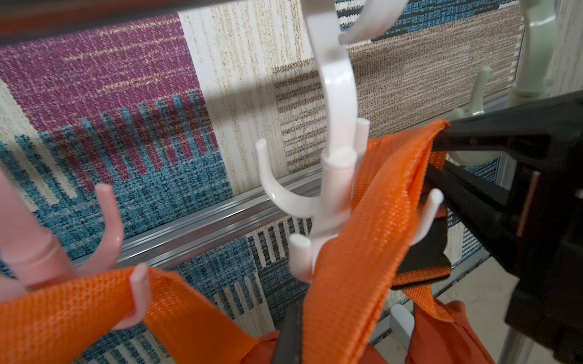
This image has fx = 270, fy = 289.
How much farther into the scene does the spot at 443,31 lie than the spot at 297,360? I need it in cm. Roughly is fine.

29 cm.

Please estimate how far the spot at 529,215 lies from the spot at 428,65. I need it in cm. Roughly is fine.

33 cm.

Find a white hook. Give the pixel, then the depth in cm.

335,185, 11 cm

